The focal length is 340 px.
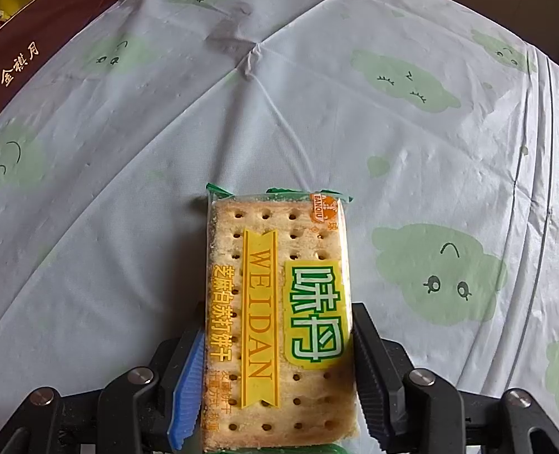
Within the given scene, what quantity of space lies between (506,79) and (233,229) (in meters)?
0.235

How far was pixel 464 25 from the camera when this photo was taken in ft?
0.762

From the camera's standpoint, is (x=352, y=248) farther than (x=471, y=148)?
No

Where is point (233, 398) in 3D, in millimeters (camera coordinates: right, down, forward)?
(-14, 52, 93)

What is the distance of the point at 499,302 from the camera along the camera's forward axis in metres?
0.128

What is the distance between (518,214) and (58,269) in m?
0.225

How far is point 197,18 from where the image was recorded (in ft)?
0.707

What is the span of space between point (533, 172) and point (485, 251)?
76mm

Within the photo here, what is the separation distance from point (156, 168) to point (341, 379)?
0.119 metres

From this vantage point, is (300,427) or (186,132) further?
(186,132)

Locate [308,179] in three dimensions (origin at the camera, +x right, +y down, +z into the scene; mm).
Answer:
(13, -21, 151)

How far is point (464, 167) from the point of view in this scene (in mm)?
160

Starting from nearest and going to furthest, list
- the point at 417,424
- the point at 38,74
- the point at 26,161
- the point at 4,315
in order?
the point at 417,424 → the point at 4,315 → the point at 26,161 → the point at 38,74

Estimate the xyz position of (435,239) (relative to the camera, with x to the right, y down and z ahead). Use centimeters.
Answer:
(6.9, 0.6, 14.1)

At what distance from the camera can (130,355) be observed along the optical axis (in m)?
0.112

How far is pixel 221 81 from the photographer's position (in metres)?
0.179

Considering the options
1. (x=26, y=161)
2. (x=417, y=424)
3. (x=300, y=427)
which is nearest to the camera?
(x=417, y=424)

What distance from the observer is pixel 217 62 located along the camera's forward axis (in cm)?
18.8

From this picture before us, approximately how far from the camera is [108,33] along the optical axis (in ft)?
0.693

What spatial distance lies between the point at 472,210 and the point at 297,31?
0.159 meters

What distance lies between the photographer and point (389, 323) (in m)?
0.123

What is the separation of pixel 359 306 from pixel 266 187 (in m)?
0.065
